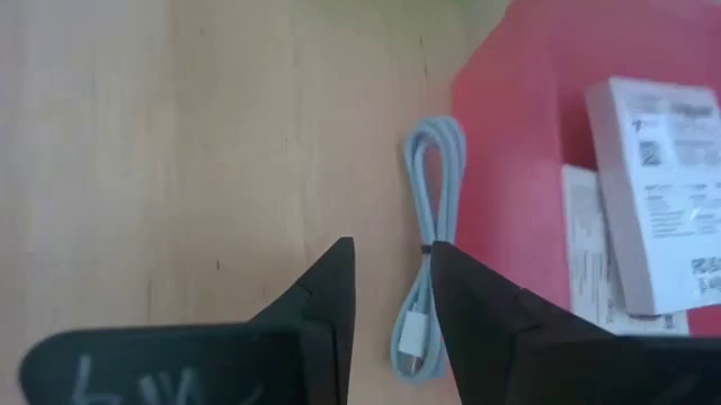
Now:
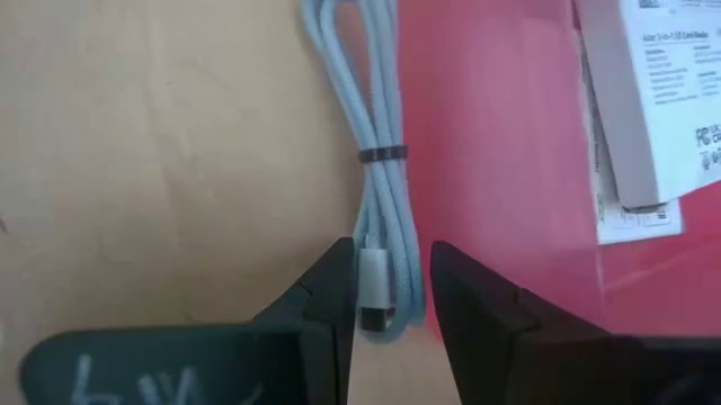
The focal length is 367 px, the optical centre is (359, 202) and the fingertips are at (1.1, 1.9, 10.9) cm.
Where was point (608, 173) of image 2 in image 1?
[618, 285]
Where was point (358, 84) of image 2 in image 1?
[431, 199]
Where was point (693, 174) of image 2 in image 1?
[690, 295]
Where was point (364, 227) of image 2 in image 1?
[414, 298]
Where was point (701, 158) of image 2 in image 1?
[698, 282]
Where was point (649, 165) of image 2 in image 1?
[648, 283]
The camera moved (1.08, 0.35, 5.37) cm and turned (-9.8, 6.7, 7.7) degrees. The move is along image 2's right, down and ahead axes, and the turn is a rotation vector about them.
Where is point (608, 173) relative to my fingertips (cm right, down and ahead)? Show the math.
In image 1: (618, 285)
Lens distortion: small
With the camera's turn undone = (618, 285) rotated by (9.8, -6.7, -7.7) degrees = (559, 188)
Disparity in x = 559 - 608 = -49 px
Pixels from centre = 559 - 359 = 200 px
Depth = (focal length × move right - pixels from centre × move ahead) / disparity = (367 × 1.08 - 200 × 5.37) / (-49) = (396.36 - 1074) / (-49) = -677.64 / (-49) = 13.8 cm
Right of the camera = (x - centre x) × depth / focal length = (608 - 359) × 13.8 / 367 = 9.4 cm
Down from the camera = (y - centre y) × depth / focal length = (173 - 202) × 13.8 / 367 = -1.1 cm
From the fingertips = (right, down, depth) - fingertips = (9.4, -1.1, 13.8) - (1.1, 1.9, 10.9) = (8.3, -3.0, 2.9) cm
Between the fingers? no
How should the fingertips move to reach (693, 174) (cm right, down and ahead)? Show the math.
In image 1: (690, 295)
Lens distortion: small
With the camera's turn undone = (690, 295) rotated by (9.8, -6.7, -7.7) degrees = (619, 188)
Disparity in x = 619 - 693 = -74 px
Pixels from centre = 619 - 359 = 260 px
Depth = (focal length × move right - pixels from centre × move ahead) / disparity = (367 × 1.08 - 260 × 5.37) / (-74) = (396.36 - 1396.2) / (-74) = -999.84 / (-74) = 13.5 cm
Right of the camera = (x - centre x) × depth / focal length = (693 - 359) × 13.5 / 367 = 12.3 cm
Down from the camera = (y - centre y) × depth / focal length = (174 - 202) × 13.5 / 367 = -1.0 cm
From the fingertips = (right, down, depth) - fingertips = (12.3, -1.0, 13.5) - (1.1, 1.9, 10.9) = (11.2, -2.9, 2.6) cm
Between the fingers? no
